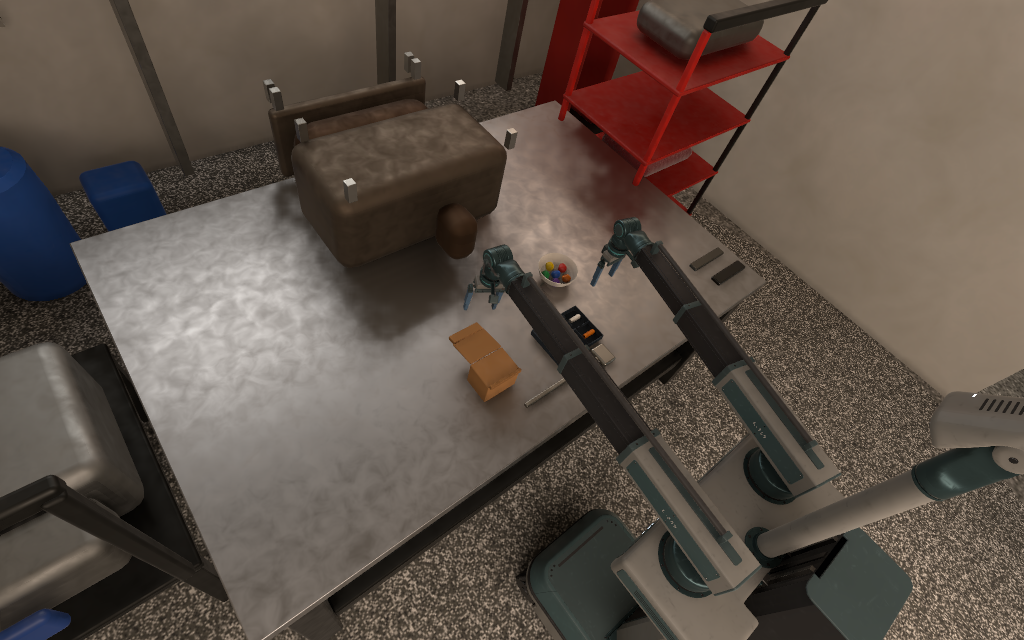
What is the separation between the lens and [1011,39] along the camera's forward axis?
2324 mm

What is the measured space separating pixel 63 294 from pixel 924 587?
4362 millimetres

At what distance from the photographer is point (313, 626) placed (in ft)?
5.04

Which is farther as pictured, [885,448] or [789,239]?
[789,239]

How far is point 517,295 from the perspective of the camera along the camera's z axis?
134.4 centimetres

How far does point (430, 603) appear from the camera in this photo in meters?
2.04

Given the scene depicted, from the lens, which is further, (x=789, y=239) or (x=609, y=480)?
(x=789, y=239)

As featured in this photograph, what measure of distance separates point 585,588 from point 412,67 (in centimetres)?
211.8

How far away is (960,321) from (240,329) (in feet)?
12.04

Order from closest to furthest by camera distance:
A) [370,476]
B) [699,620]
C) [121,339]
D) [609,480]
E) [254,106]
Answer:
[699,620] < [370,476] < [121,339] < [609,480] < [254,106]

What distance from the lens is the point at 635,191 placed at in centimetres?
246.6

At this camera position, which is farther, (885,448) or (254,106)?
(254,106)

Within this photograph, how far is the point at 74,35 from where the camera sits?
239.7 centimetres

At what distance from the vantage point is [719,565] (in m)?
1.00

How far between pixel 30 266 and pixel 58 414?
57.64 inches

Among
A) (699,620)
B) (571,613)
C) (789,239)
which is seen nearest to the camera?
(699,620)

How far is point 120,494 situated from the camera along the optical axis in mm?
1396

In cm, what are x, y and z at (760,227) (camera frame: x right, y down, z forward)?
(176.4, -65.7, 365.6)

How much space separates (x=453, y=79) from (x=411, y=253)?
2.57 metres

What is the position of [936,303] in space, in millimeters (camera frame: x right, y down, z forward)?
(2472, -96, 2999)

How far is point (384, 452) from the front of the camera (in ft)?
5.00

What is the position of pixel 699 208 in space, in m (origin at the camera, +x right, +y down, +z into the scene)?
(1.394, -0.829, 3.828)

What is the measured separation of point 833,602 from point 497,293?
1.08 m
